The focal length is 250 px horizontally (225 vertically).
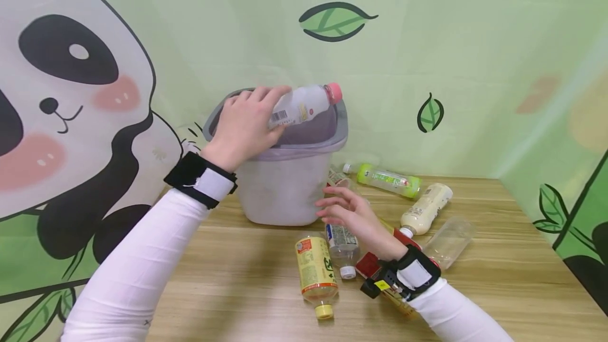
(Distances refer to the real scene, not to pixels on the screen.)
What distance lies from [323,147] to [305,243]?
0.787 feet

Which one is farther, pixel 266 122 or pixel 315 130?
pixel 315 130

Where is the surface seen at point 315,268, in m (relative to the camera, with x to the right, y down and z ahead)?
(0.015, 0.204, 0.465)

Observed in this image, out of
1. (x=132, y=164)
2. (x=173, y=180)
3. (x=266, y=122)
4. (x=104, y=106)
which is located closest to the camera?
(x=173, y=180)

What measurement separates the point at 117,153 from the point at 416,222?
0.681 metres

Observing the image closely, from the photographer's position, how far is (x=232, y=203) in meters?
0.653

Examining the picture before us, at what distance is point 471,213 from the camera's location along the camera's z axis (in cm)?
65.4

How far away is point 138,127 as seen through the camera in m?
0.566

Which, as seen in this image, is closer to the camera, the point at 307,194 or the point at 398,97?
the point at 307,194

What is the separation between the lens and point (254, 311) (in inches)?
18.25

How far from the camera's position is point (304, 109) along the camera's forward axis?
0.406 meters

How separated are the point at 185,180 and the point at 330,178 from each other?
44.6 cm

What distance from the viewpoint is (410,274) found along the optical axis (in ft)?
1.108

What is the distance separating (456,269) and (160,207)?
23.08 inches

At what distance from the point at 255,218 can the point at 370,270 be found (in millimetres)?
282

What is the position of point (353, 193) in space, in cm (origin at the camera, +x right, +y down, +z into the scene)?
(8.0, 4.5, 43.0)

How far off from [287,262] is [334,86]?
1.356 ft

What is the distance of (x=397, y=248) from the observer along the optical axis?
356mm

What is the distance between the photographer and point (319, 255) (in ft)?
1.599

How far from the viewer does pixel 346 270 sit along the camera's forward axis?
1.594ft

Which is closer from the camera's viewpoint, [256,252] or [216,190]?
[216,190]

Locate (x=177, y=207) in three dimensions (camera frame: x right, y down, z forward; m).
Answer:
(-0.147, 0.046, 0.278)

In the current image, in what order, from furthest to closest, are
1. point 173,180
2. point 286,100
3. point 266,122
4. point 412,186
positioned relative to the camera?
point 412,186 > point 286,100 > point 266,122 > point 173,180
